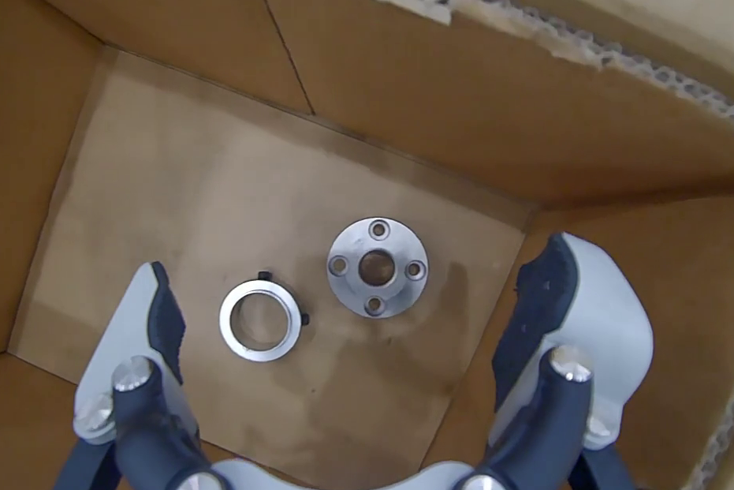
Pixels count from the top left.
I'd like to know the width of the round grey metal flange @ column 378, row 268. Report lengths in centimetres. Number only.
5.4
